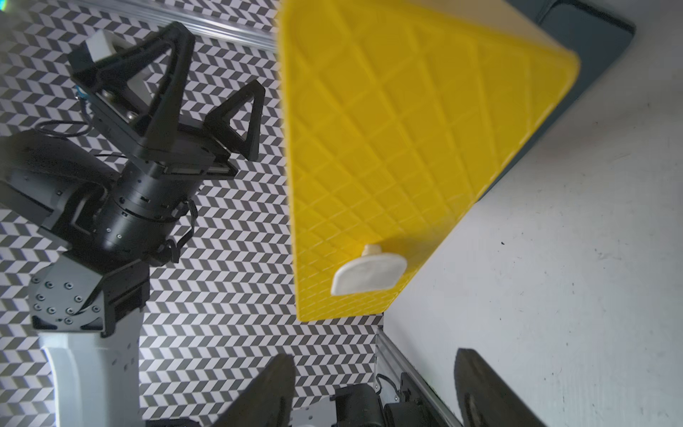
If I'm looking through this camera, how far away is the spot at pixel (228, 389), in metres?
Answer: The depth is 0.607 m.
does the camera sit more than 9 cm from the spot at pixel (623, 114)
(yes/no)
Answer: yes
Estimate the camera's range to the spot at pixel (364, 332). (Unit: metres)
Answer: 0.694 m, roughly.
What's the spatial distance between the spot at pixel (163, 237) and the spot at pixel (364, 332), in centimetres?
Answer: Straight line: 57.8 cm.
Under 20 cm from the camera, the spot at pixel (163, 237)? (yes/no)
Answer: no
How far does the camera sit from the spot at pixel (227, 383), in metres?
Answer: It's roughly 0.608 m from the lens.
